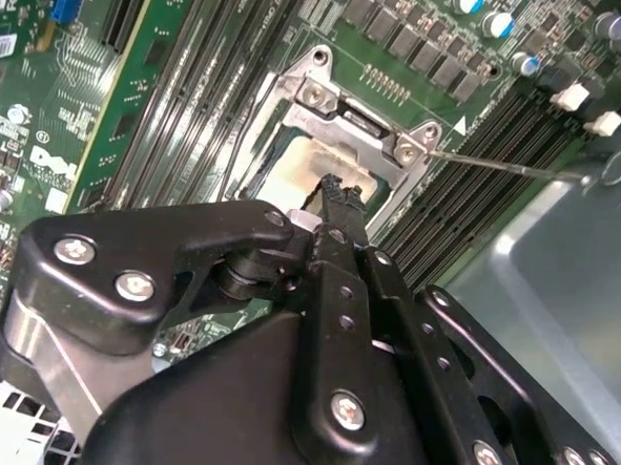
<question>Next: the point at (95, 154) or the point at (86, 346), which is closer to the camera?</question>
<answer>the point at (86, 346)</answer>
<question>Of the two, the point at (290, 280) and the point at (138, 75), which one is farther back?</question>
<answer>the point at (138, 75)</answer>
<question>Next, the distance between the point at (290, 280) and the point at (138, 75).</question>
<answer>approx. 89 millimetres</answer>
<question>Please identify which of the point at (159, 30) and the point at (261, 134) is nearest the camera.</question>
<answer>the point at (159, 30)</answer>
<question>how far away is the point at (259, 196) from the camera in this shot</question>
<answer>approx. 183 millimetres</answer>
